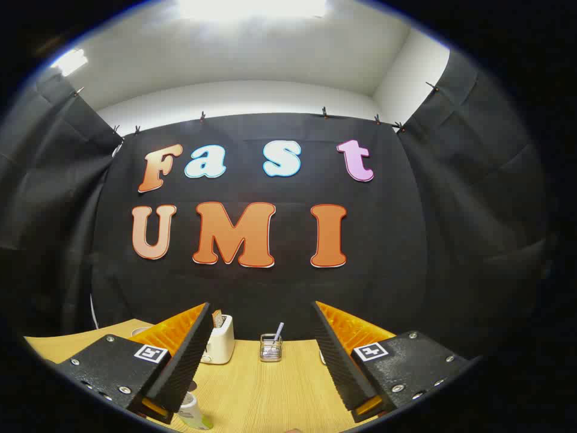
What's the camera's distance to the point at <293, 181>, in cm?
86.2 cm from the camera.
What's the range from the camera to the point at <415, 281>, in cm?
I'd say 74.0 cm.
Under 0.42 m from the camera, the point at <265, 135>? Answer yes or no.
No.
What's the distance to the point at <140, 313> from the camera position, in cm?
Depth: 61.8 cm.
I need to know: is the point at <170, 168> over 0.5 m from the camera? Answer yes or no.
Yes.
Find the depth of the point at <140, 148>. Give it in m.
Estimated at 0.927 m.
